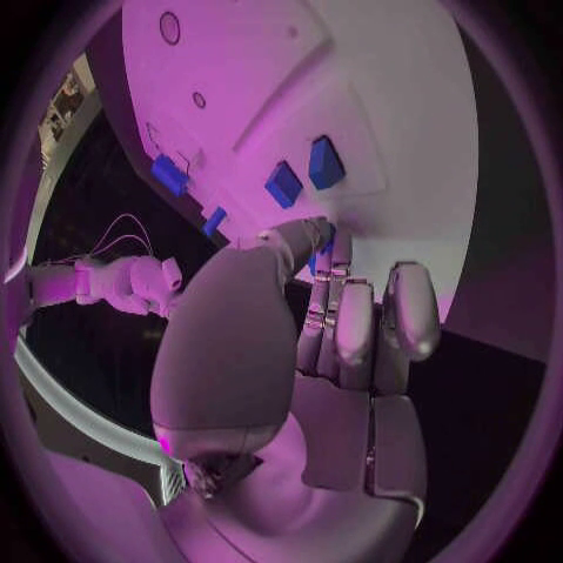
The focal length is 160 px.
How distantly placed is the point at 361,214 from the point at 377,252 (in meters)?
0.037

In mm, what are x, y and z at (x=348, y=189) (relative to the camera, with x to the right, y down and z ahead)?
(42, -46, 89)

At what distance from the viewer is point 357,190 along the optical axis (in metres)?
0.085

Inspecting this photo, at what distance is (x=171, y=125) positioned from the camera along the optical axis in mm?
112

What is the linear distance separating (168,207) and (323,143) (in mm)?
715

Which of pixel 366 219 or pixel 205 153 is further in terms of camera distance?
pixel 205 153

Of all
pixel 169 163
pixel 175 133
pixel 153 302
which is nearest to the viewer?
pixel 175 133

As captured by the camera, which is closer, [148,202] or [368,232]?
[368,232]

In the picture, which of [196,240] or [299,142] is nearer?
[299,142]

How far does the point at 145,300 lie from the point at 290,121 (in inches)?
14.51

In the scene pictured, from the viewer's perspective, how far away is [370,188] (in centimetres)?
7.9

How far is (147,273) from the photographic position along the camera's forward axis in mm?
261

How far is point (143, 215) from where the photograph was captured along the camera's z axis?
49.2cm

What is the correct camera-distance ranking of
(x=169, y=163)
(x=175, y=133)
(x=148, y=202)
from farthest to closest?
(x=148, y=202)
(x=169, y=163)
(x=175, y=133)

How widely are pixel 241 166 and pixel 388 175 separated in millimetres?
122

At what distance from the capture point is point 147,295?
26.1cm

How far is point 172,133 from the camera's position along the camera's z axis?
119 mm

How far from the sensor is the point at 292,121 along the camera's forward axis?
73mm

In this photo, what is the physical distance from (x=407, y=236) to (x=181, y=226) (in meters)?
0.747

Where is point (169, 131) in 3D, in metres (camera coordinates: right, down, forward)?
(-0.120, -0.129, 0.117)

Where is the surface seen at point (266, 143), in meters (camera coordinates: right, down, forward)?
(-0.011, -0.077, 0.096)

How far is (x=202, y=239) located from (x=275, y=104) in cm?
70.1

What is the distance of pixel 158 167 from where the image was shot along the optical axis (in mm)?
179
